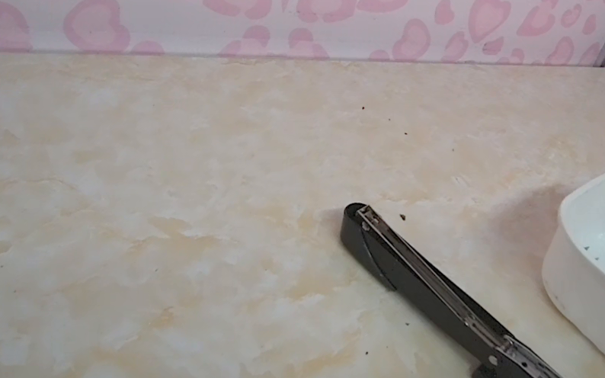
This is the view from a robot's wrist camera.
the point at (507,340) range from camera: 0.33 m
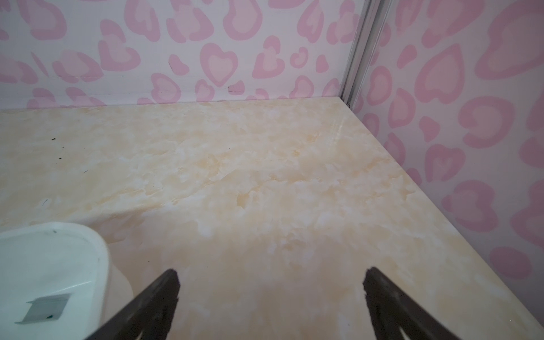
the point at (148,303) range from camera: 0.07 m
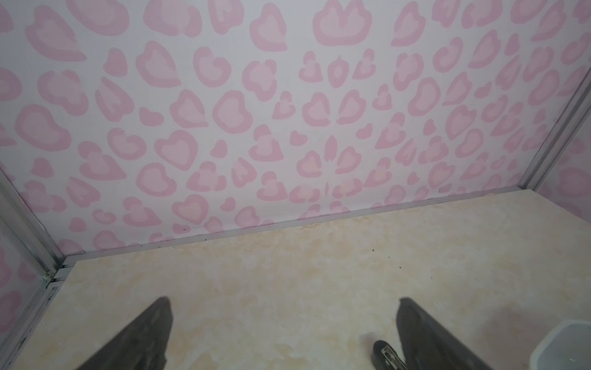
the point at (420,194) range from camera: 0.63 m
